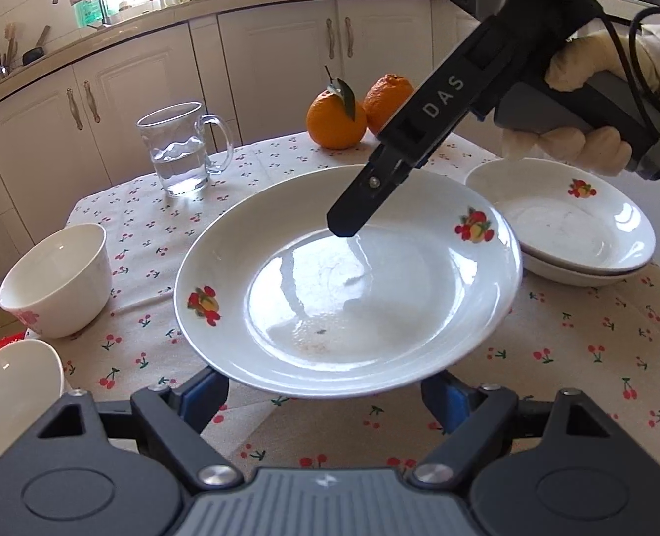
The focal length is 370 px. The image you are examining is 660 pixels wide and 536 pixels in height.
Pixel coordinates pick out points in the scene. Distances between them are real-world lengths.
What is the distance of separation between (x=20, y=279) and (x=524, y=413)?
357mm

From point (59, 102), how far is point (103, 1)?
55.0 cm

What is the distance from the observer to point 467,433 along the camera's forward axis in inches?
2.81

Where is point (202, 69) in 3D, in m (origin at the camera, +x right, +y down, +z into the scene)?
(-0.382, -0.602, 0.949)

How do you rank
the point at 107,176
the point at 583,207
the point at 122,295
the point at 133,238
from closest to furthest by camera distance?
the point at 122,295 → the point at 583,207 → the point at 133,238 → the point at 107,176

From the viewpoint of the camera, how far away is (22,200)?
0.892 meters

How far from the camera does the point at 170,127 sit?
0.349 meters

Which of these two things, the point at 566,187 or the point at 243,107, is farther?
the point at 243,107

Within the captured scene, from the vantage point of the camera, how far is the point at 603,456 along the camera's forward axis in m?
0.052

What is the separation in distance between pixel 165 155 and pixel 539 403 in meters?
0.410

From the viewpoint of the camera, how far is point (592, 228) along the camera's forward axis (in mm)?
278

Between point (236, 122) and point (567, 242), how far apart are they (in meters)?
1.065

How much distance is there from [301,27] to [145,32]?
478 millimetres

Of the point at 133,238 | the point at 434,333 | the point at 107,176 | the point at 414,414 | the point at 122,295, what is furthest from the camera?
the point at 107,176

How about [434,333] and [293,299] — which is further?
[293,299]

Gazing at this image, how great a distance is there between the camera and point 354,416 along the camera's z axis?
18.4cm

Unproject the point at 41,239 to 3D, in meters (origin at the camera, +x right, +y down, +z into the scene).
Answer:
(-1.007, -0.111, 0.995)

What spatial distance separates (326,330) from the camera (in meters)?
0.171

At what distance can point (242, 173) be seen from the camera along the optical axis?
434mm

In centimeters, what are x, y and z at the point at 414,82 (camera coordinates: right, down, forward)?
(31.7, -69.9, 123.6)

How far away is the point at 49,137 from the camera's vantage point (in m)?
0.841

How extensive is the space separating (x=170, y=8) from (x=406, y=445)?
44.21 inches
